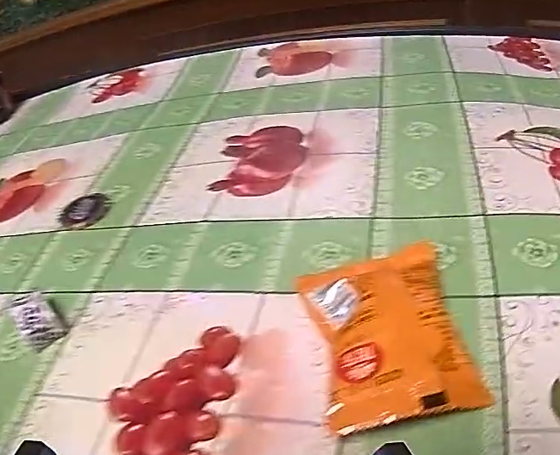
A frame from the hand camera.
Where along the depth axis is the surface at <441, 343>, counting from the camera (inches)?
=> 7.3 inches.
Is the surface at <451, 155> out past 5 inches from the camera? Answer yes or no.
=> Yes.
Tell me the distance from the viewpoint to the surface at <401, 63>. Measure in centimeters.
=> 44.4 centimeters.
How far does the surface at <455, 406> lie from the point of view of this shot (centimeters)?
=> 17.1 centimeters.
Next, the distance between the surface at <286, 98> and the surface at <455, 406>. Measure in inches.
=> 12.1 inches.
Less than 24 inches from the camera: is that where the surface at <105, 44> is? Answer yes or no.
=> No.
